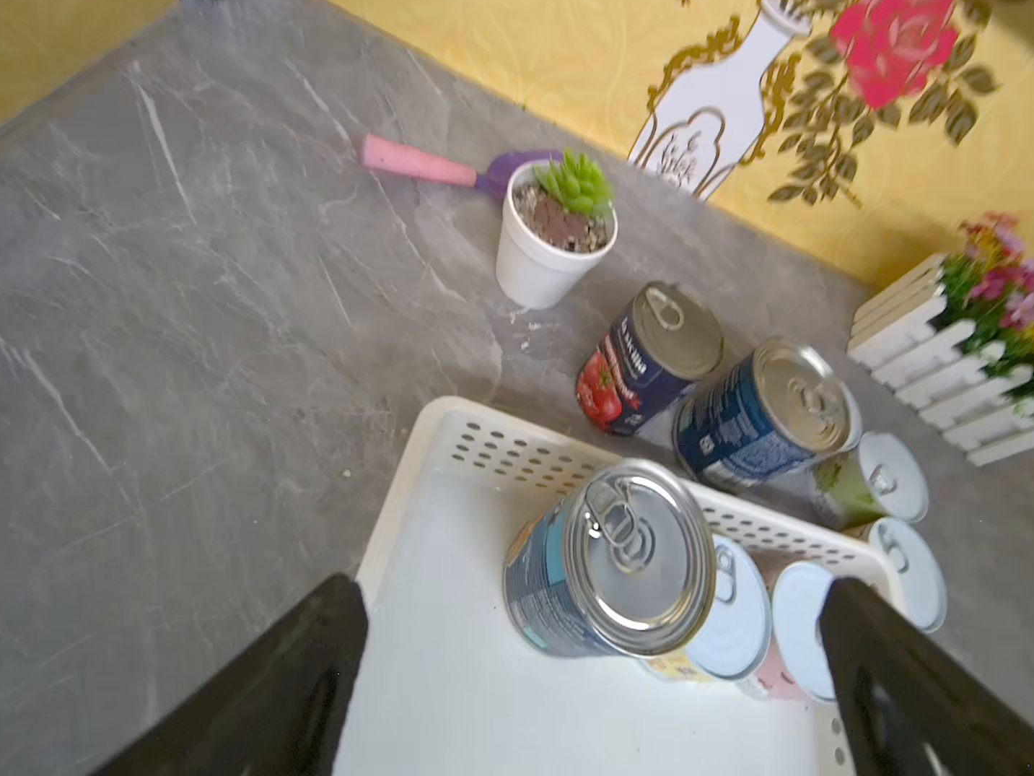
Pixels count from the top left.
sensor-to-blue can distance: 0.234 m
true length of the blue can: 0.123 m
